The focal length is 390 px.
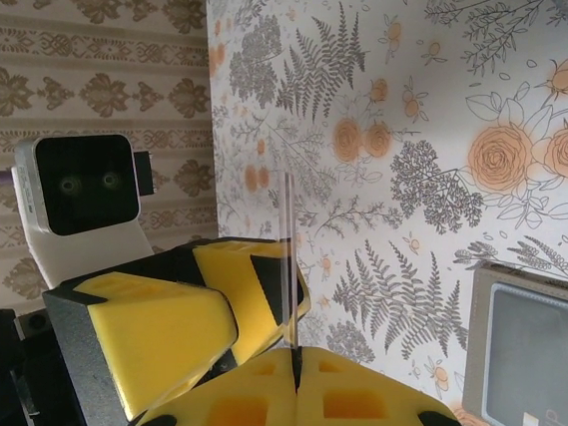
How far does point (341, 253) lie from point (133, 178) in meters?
0.24

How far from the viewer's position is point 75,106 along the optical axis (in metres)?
0.61

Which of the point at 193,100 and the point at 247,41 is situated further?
the point at 193,100

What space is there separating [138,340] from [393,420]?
0.254 ft

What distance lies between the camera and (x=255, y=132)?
1.707ft

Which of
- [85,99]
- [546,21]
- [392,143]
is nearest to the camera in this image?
[546,21]

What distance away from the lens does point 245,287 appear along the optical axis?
15.6 centimetres

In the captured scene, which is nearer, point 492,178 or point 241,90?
point 492,178

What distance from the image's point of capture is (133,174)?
186 mm

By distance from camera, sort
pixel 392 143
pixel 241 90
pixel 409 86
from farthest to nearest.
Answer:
1. pixel 241 90
2. pixel 392 143
3. pixel 409 86

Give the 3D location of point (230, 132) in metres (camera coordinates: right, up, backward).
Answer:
(-0.081, 0.122, -0.593)

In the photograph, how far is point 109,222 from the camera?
0.588 feet

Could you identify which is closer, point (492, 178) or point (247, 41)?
point (492, 178)

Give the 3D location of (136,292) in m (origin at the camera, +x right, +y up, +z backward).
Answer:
(-0.046, -0.025, -0.122)

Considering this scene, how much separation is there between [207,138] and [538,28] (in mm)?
586

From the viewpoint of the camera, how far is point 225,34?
1.872 ft

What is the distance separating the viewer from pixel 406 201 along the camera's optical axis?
301 mm

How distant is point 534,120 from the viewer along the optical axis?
213 mm

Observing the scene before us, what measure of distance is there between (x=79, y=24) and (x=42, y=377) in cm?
61.3

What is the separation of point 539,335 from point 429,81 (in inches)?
6.95

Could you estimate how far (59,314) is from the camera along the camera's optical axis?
0.13 meters

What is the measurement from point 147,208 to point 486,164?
1.893 feet

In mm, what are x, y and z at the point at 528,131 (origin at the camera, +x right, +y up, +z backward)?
(138, 46, -217)
